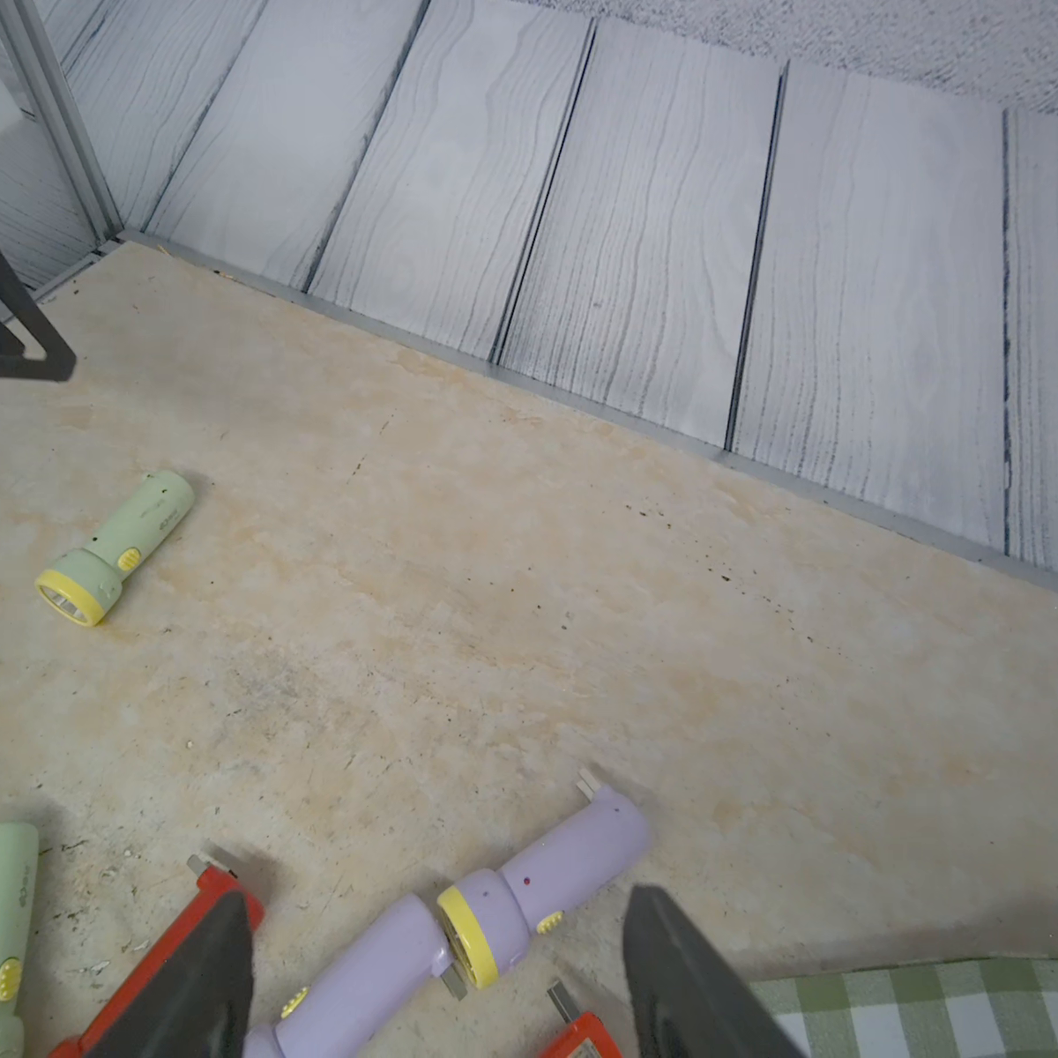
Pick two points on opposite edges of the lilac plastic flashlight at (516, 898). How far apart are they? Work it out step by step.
Actual size ≈ 11.9 cm
Edges: (452, 950), (634, 804)
Apparent size = √((634 - 452)² + (950 - 804)²) = 233 px
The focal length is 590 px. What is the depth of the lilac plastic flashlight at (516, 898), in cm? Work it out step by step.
Depth = focal length · actual size / apparent size = 590 · 11.9 / 233 = 30.1 cm
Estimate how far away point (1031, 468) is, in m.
0.41
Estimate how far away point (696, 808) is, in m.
0.36
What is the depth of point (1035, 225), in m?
0.35
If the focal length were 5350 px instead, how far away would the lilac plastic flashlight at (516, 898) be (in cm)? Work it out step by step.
Depth = focal length · actual size / apparent size = 5350 · 11.9 / 233 = 273.2 cm
